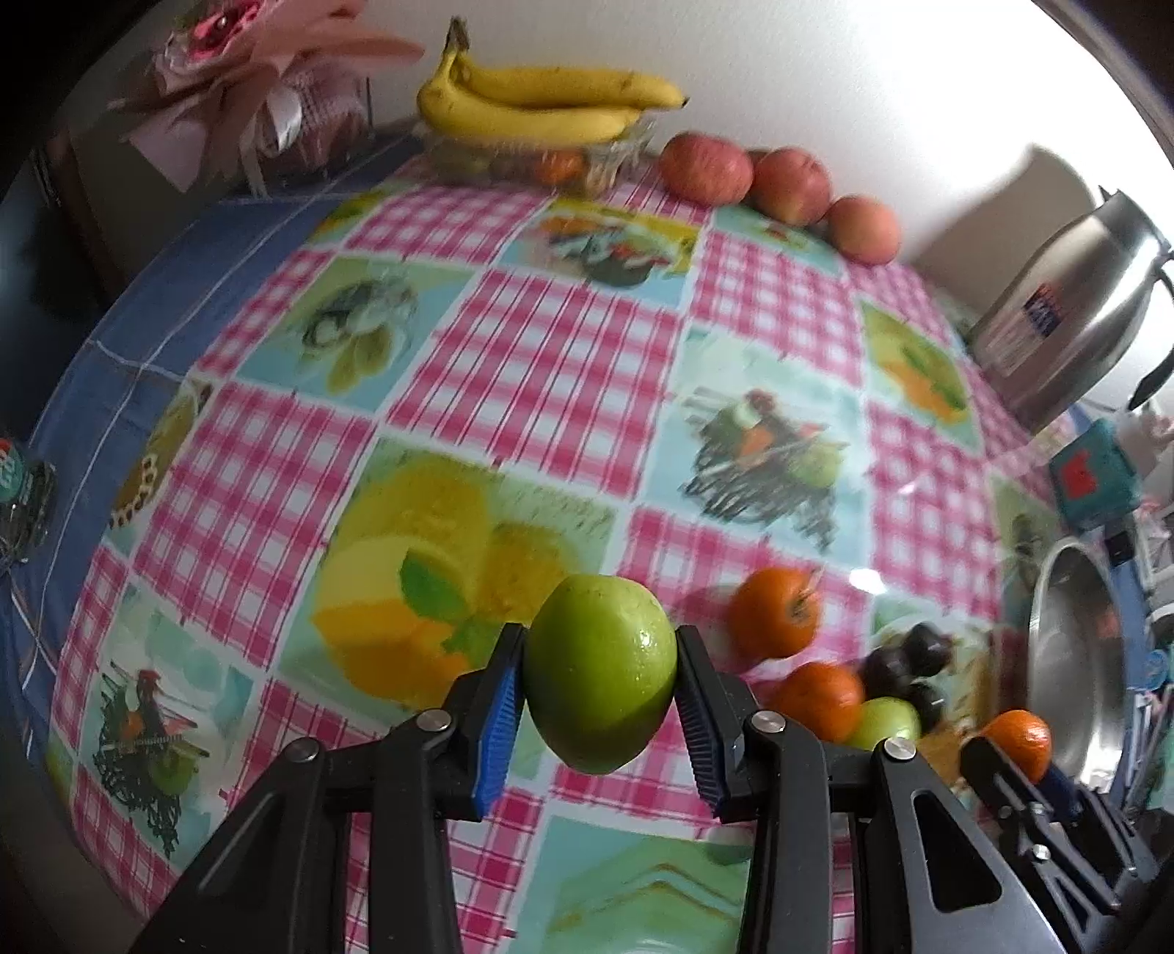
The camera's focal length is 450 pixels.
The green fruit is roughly 3.4 cm across.
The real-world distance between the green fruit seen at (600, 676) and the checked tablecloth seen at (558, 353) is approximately 17.1 cm.
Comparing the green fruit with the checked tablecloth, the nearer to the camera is the green fruit.
